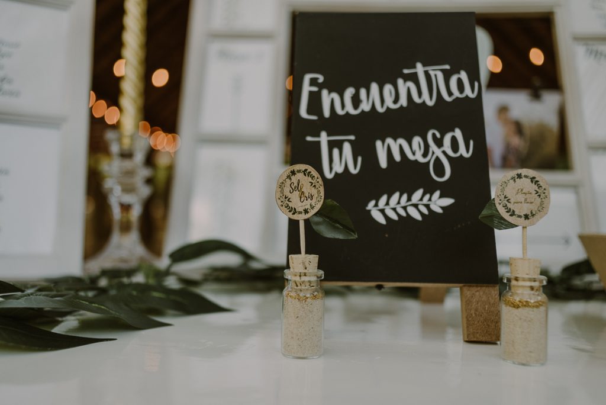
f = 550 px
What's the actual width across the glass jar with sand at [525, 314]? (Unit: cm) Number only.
2.3
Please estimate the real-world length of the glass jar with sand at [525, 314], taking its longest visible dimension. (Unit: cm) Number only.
5.4
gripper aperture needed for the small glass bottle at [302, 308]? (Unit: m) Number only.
0.021
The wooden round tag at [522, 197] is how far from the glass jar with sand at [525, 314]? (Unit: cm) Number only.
6.2
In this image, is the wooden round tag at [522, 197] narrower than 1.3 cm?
no
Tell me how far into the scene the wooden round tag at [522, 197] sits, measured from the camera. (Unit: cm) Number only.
29.4
